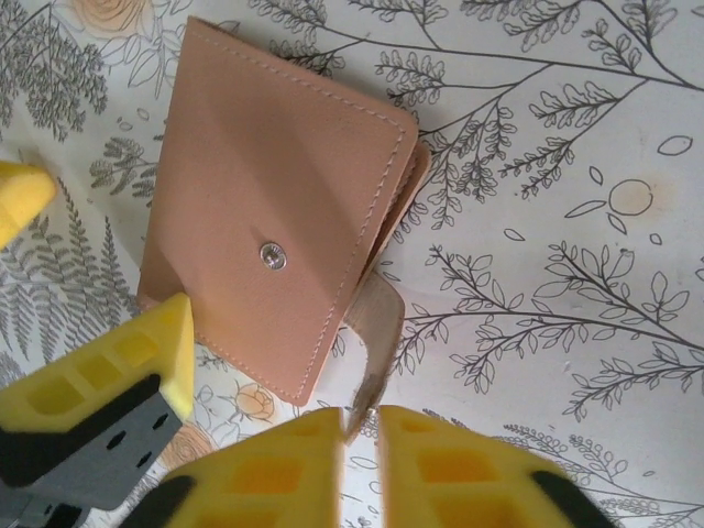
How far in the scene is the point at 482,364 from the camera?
129 mm

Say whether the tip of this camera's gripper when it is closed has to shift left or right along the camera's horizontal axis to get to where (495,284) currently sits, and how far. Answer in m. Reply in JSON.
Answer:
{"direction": "right", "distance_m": 0.038}

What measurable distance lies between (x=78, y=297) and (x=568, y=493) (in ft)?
0.684

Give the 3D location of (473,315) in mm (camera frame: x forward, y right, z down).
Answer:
(125, 34, 15)

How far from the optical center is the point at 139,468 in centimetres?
13.5

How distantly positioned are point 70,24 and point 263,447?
16.4 centimetres

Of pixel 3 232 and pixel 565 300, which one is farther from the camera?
pixel 3 232

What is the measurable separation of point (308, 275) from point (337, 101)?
0.049 meters

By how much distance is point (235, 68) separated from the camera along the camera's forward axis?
0.365ft

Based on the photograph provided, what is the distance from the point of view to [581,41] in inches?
3.79

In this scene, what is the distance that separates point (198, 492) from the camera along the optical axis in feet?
0.198

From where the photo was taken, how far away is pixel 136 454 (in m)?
0.128

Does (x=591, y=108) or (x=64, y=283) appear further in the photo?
(x=64, y=283)

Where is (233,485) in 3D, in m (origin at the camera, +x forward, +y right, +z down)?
(0.063, -0.018, 0.033)

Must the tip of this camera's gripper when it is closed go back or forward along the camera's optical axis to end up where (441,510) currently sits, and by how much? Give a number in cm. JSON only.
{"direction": "back", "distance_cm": 3.4}

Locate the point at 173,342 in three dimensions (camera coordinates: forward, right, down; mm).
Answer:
(132, -56, 24)

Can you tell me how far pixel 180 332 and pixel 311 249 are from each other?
0.171ft

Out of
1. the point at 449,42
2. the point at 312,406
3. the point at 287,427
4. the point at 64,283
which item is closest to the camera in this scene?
the point at 287,427

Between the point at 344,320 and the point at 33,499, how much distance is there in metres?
0.091

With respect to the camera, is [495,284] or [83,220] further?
[83,220]

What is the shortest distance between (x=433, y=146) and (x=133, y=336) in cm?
10.3

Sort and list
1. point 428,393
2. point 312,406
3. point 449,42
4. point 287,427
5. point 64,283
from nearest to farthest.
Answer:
point 287,427 < point 449,42 < point 428,393 < point 312,406 < point 64,283

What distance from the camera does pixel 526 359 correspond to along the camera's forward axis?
0.404 ft

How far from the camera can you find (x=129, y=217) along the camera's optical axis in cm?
16.8

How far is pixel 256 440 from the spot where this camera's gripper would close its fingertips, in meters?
0.026

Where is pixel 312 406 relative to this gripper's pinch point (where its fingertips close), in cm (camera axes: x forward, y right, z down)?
(6.7, -1.7, 1.8)

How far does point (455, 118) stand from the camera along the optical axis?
11.1cm
